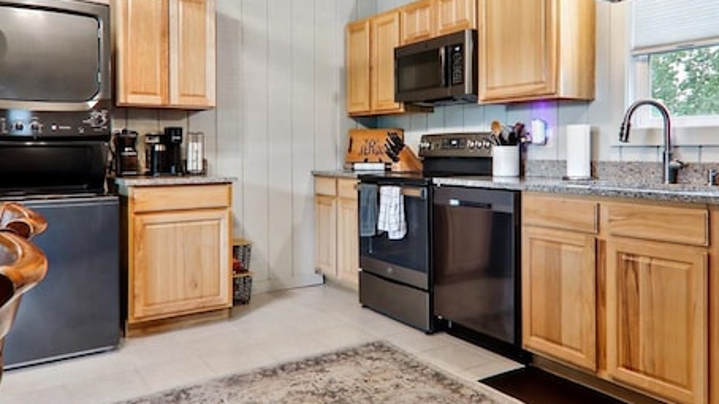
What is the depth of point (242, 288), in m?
4.17
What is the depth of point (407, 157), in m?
4.52
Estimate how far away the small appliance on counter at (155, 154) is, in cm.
394.3
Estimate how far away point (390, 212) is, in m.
3.67
